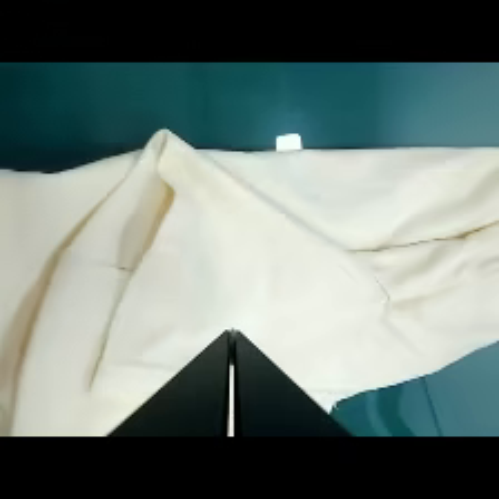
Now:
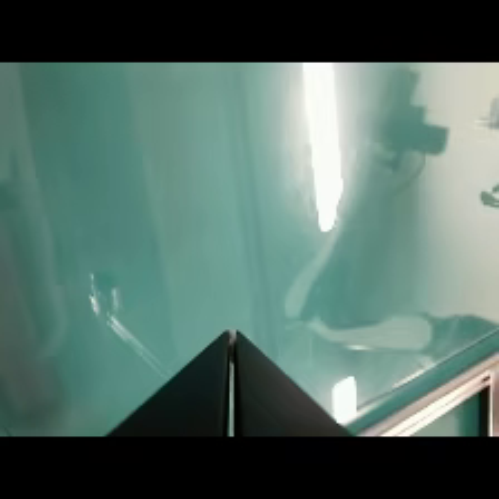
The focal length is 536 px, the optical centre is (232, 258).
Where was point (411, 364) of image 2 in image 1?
out of view
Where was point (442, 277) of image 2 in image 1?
out of view
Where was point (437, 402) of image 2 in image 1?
out of view
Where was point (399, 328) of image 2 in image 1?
out of view
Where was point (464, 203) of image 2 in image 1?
out of view
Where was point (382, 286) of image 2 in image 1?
out of view
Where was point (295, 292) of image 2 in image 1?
out of view
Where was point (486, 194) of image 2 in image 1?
out of view
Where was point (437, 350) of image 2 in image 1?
out of view
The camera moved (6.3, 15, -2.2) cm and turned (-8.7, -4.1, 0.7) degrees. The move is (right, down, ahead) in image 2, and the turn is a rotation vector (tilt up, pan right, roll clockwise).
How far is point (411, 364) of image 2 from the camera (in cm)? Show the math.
Same point in image 1: out of view, so can't triangulate
Estimated depth ~ 55.3 cm
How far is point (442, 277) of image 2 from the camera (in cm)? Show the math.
Same point in image 1: out of view, so can't triangulate
Estimated depth ~ 54.3 cm
